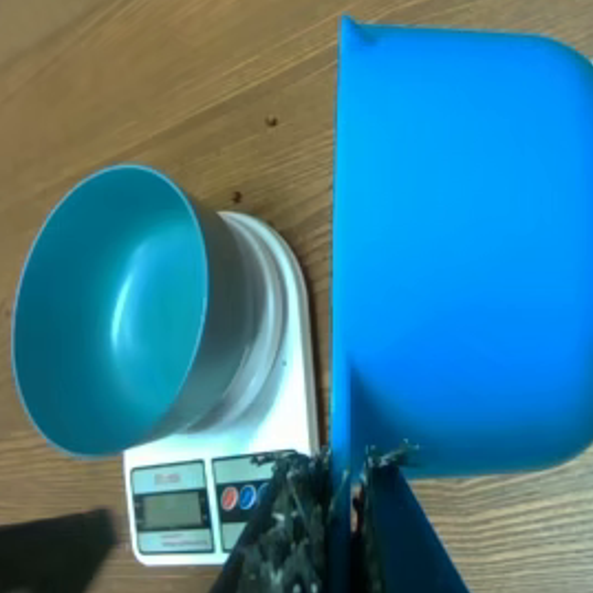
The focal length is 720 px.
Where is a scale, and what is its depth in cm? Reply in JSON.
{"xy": [199, 470], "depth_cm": 44.4}
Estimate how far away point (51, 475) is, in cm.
54.6
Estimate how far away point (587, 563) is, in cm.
33.5
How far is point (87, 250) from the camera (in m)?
0.464
